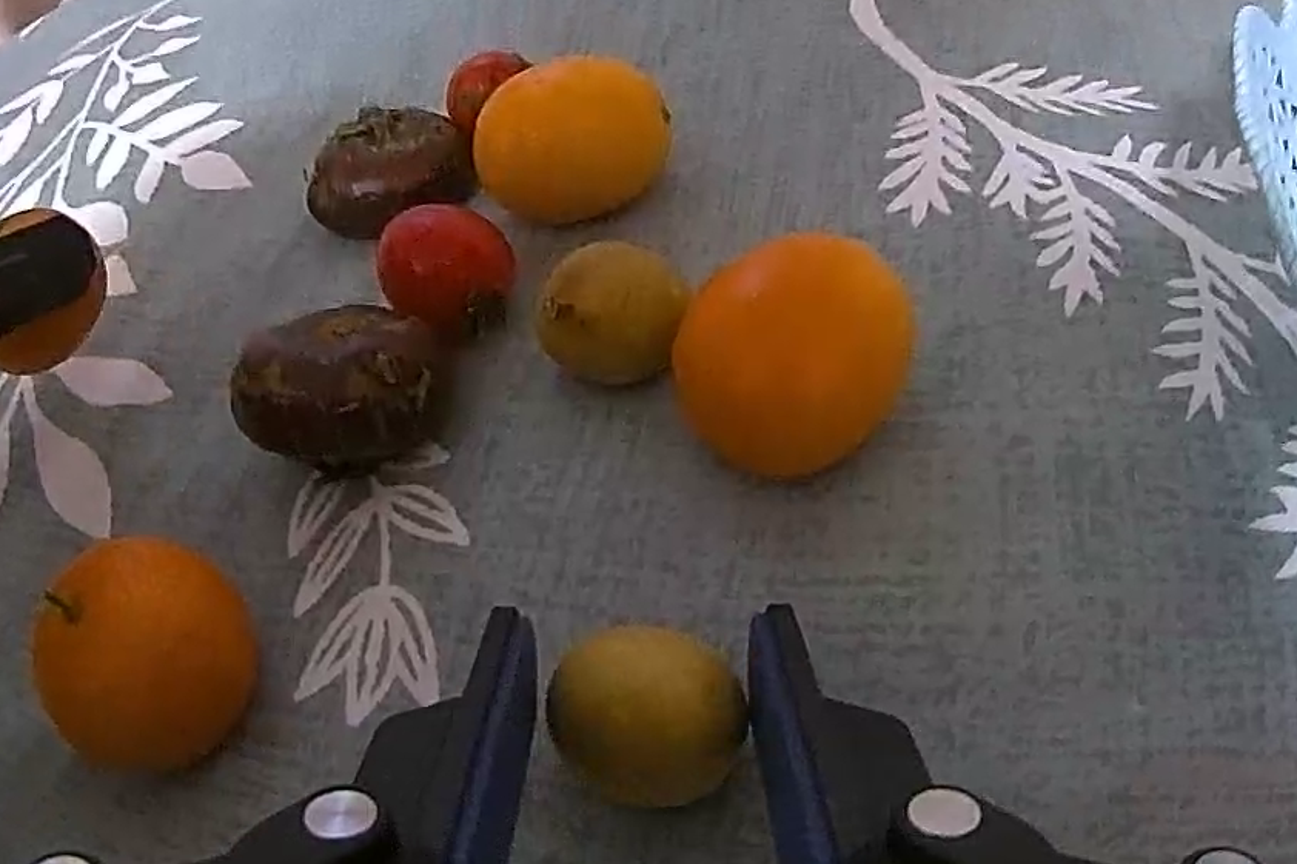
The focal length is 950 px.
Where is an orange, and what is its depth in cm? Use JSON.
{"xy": [800, 339], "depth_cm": 14.3}
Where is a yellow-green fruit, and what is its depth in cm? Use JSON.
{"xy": [646, 707], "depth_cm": 11.1}
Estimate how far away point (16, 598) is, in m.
0.17
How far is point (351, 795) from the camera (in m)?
0.08
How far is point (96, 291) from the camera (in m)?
0.18
